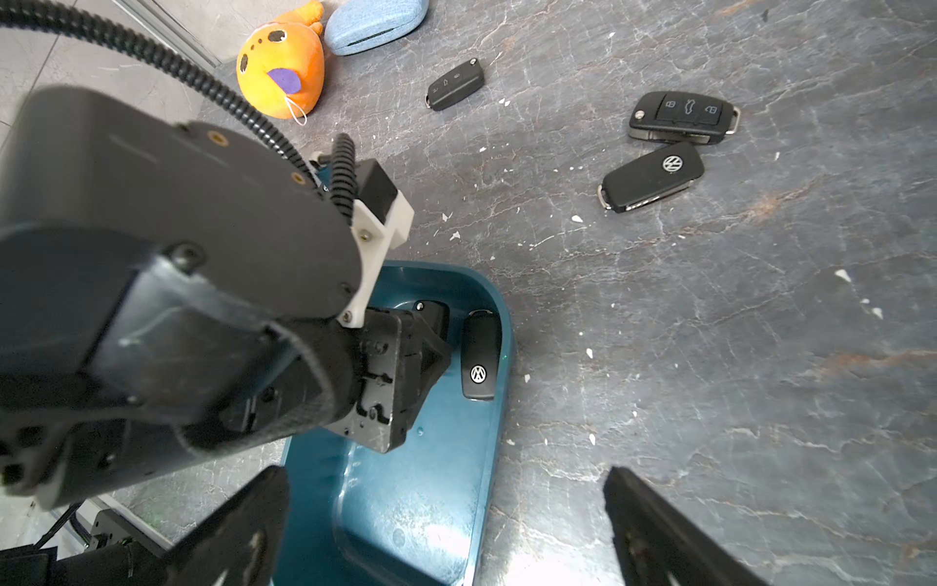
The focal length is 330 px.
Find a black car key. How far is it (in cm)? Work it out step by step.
Location: (671, 116)
Edge pixels: (683, 140), (686, 93)
Span in pixels = sqrt((686 - 683)^2 + (140 - 93)^2) = 47 px
True span ≈ 3.5 cm
Distance = focal length * true span / span in pixels = 330 * 3.5 / 47 = 24.6 cm
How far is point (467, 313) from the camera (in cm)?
28.7
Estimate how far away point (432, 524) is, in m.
0.261
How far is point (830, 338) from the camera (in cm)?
19.7
